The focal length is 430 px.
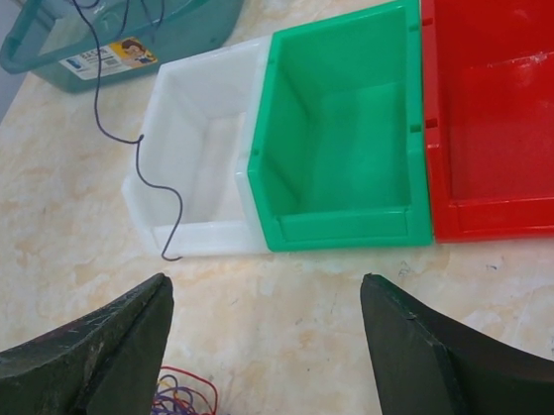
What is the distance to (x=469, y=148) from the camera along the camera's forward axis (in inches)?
12.93

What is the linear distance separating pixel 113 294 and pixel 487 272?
0.332 meters

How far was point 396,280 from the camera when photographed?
1.007 ft

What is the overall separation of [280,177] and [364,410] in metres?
0.176

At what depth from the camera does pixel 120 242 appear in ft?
1.469

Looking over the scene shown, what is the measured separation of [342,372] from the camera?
0.962 feet

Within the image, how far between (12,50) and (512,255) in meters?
0.665

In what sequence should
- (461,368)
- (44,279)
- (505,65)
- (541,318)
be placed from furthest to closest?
1. (44,279)
2. (505,65)
3. (541,318)
4. (461,368)

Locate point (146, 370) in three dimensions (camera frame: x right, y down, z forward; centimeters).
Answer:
(-3.6, 4.5, 11.6)

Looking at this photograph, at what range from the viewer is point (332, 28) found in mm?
346

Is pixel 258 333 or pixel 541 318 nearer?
pixel 541 318

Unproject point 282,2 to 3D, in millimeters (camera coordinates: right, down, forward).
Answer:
(7, -245, 519)

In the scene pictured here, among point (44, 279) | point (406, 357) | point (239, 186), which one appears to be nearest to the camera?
point (406, 357)

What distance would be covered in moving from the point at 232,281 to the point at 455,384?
0.303 m

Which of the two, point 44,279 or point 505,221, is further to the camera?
point 44,279

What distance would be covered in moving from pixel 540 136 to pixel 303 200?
18.4 cm

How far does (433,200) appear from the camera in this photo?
0.878ft

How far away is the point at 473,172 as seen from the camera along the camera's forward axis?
0.318 meters

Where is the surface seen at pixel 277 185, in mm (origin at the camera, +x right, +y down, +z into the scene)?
(1, -16, 328)

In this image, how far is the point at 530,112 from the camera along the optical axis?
1.058 feet

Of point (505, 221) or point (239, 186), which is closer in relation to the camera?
point (505, 221)

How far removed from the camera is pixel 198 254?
0.361 m

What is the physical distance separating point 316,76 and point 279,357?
24.5 cm
